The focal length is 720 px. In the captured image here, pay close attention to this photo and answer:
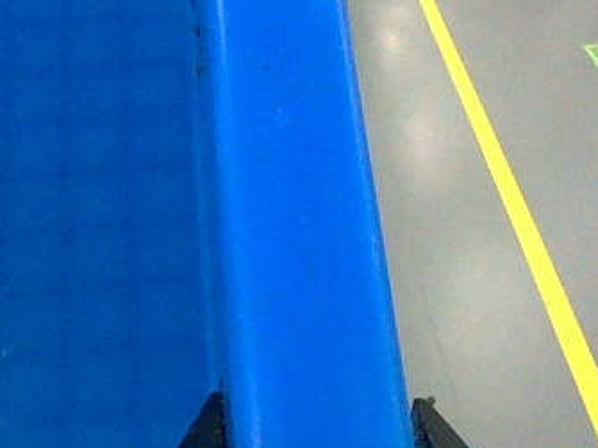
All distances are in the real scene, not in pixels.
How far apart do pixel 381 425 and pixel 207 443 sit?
0.02 m

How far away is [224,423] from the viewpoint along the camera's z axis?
8.3cm

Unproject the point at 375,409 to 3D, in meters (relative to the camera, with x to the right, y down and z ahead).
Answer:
(0.008, 0.019, 0.072)

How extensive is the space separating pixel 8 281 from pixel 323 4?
0.18 m

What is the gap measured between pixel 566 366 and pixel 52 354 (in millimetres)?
1318

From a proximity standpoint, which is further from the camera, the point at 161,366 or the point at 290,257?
the point at 161,366

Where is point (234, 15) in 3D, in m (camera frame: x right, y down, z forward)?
(-0.007, -0.024, 0.083)

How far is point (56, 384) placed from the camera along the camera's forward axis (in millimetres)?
217

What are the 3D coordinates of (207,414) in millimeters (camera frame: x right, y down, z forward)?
(-10, 22, 81)

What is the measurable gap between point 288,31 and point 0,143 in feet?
0.63

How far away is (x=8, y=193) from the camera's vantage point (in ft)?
0.79

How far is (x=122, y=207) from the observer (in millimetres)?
241

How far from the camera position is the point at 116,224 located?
9.38 inches

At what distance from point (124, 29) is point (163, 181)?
6.2 cm

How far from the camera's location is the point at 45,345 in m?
0.22

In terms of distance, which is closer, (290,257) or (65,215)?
(290,257)

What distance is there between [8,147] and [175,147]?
59mm

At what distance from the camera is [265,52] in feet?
0.27

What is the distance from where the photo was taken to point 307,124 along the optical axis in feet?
0.26

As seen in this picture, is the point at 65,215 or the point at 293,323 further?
the point at 65,215

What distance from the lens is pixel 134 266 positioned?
233mm
